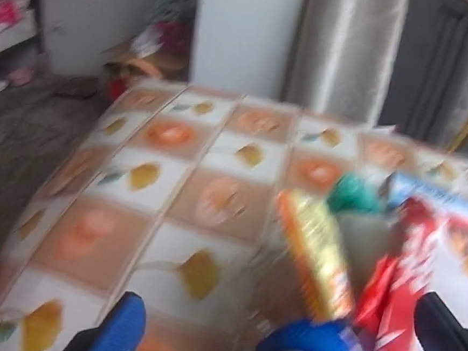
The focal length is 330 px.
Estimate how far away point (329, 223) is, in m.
0.208
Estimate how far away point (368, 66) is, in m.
0.813
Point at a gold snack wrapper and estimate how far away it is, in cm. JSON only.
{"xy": [309, 226], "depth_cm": 19.0}
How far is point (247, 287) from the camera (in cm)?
26.2
